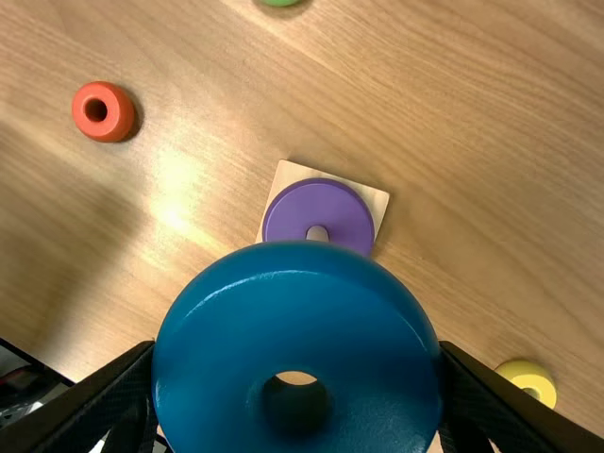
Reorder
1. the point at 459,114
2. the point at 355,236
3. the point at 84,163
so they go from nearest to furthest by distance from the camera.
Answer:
the point at 355,236
the point at 459,114
the point at 84,163

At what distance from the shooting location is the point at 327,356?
0.075 m

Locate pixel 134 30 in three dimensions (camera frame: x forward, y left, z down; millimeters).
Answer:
(271, 121, -148)

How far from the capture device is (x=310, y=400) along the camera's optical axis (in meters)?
0.089

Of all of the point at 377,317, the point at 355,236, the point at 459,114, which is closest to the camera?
the point at 377,317

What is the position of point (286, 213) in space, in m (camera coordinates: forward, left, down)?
(0.247, 0.006, -0.010)

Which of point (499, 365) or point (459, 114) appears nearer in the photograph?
point (459, 114)

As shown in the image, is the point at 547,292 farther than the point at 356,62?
Yes

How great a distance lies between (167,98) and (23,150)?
0.128 m

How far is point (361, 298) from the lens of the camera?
0.240 feet

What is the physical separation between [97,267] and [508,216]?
13.06 inches

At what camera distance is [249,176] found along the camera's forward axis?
0.285 m

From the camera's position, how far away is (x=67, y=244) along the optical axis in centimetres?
30.4

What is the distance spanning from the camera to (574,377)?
29.6cm

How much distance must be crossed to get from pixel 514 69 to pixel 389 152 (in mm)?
104

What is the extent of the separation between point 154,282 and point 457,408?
0.281 metres

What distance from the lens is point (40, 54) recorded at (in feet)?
0.912

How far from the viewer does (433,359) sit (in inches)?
3.00

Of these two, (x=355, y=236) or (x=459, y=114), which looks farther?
(x=459, y=114)

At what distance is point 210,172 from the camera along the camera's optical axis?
0.937 ft

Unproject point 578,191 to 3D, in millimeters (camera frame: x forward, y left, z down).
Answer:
(270, -210, -28)

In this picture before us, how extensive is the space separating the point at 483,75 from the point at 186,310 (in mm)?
273

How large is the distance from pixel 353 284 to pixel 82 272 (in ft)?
0.997
